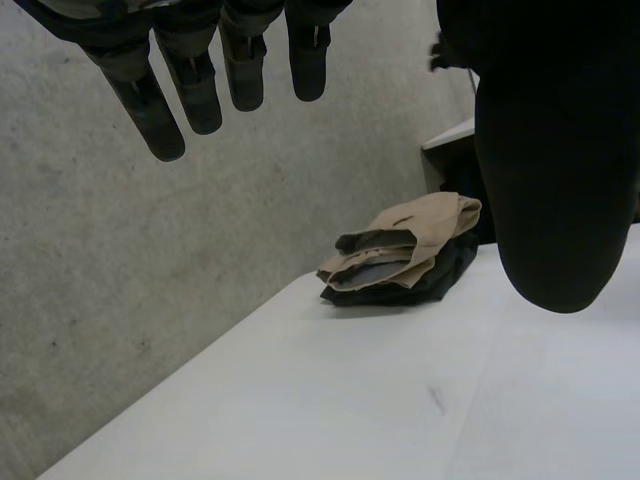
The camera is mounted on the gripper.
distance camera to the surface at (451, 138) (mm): 1636
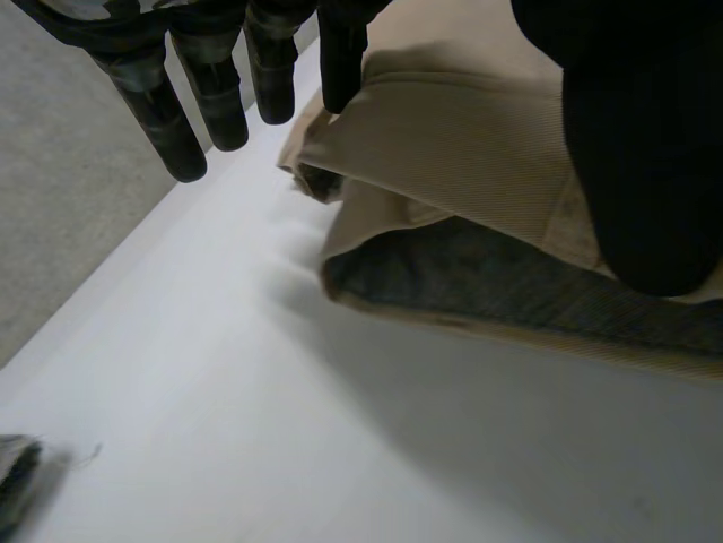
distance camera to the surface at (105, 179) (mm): 541
